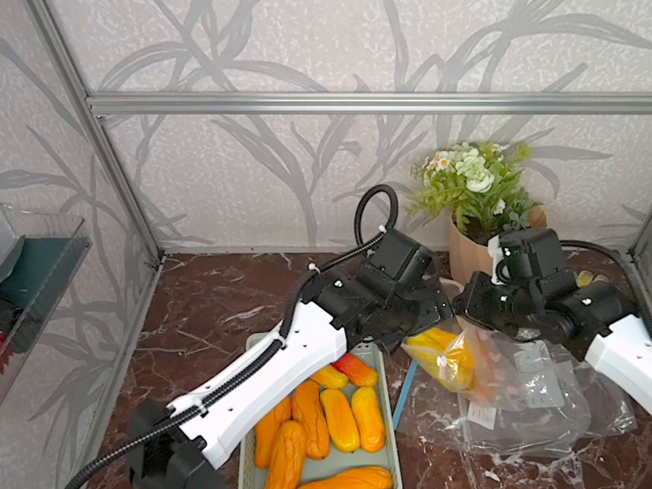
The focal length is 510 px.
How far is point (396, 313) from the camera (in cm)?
62.8
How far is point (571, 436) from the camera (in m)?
0.875
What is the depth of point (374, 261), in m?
0.596
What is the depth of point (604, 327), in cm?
52.7
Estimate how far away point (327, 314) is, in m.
0.528
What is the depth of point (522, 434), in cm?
92.9
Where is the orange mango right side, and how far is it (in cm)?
(363, 402), 91.9 cm
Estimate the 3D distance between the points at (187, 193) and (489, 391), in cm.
78.0
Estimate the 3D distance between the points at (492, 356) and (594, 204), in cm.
49.5
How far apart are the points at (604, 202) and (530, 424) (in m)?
0.565
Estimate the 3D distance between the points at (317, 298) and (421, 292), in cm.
19.5
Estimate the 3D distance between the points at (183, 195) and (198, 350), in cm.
35.7
